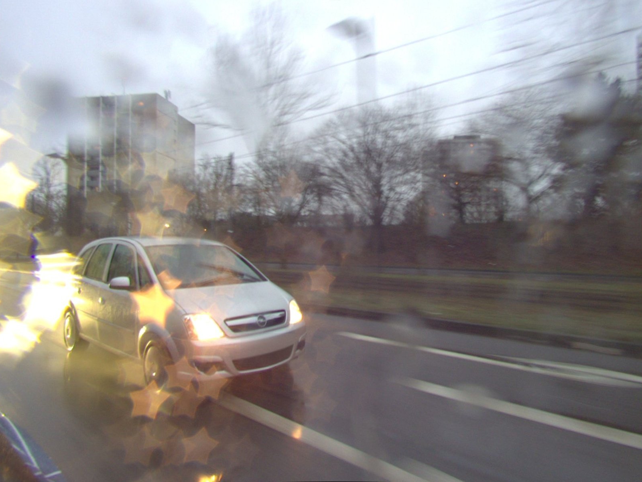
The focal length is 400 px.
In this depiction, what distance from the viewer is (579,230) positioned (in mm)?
28791

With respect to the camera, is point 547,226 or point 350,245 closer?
point 547,226

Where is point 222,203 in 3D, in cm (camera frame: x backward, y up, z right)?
(-5115, 456, -1232)

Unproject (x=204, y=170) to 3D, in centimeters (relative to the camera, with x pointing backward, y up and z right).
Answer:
(-5102, 866, -1456)

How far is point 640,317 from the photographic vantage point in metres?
6.60

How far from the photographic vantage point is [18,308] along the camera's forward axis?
9.99 meters

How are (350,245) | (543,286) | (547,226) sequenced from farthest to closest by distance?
(350,245) → (547,226) → (543,286)

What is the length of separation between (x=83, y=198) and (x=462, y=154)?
4126 cm

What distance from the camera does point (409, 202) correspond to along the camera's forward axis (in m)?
40.7

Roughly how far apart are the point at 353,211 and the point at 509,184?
15764 millimetres

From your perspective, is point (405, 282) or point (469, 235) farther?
point (469, 235)

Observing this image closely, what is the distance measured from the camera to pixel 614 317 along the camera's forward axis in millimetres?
6663

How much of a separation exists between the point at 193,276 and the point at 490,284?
1089 centimetres

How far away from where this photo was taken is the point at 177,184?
164 ft

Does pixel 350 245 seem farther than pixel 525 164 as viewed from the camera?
Yes

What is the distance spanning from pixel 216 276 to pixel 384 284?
28.2 ft

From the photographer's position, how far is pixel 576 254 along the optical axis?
1018 inches

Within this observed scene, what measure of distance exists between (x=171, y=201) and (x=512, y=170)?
39.9 m

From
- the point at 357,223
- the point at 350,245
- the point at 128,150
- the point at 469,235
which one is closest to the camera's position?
the point at 128,150

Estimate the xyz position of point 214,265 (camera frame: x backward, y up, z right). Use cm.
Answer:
(-576, -34, -151)

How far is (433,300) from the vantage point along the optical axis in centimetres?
889

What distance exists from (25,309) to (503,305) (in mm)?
10669

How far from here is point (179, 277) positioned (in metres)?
5.16
